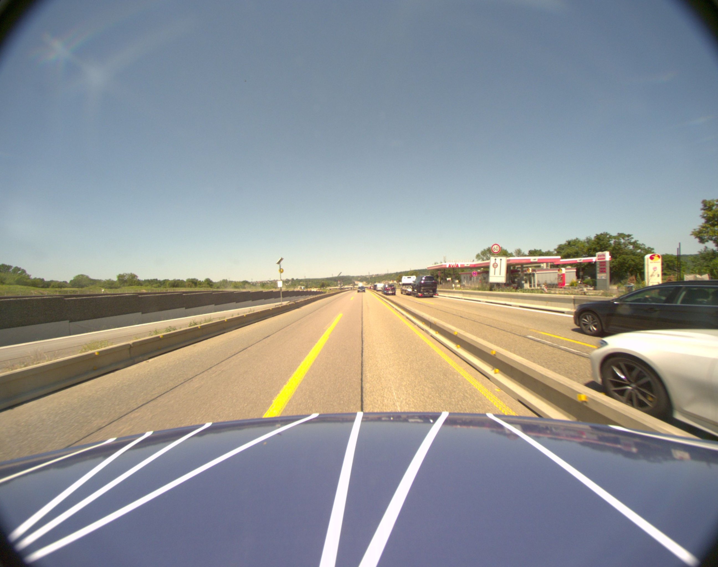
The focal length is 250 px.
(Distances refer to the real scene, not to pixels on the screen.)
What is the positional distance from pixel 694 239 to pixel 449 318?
27.6 m

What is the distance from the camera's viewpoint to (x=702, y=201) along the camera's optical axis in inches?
849

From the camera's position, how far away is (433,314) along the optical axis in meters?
12.9

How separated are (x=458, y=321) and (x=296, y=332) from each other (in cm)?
675

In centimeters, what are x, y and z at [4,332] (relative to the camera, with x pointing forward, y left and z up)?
(2592, 3661, -476)

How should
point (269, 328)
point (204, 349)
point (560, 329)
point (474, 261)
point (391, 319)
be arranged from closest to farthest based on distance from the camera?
point (204, 349)
point (560, 329)
point (269, 328)
point (391, 319)
point (474, 261)

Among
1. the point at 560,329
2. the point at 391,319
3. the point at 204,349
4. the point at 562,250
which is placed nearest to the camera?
the point at 204,349

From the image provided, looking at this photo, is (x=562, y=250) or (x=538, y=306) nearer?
(x=538, y=306)

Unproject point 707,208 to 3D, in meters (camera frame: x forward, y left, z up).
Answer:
(21.46, -29.58, 6.63)

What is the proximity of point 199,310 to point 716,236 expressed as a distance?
73.9 meters

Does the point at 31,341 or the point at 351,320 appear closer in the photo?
the point at 351,320

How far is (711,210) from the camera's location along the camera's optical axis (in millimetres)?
21349

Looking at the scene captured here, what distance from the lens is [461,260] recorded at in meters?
49.0

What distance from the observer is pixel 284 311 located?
1613 cm

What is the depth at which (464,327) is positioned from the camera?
29.9 feet

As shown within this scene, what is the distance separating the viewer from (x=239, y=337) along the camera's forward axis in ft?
29.2

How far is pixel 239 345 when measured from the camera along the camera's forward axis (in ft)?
24.9

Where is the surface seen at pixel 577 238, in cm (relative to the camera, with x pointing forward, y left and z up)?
(7040, -6074, 1329)

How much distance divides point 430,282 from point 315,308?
40.7 ft

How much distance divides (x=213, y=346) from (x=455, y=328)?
26.3 feet

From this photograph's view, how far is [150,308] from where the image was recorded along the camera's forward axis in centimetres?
4376

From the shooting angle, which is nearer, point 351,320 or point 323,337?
point 323,337

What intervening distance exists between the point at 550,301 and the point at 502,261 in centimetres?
748
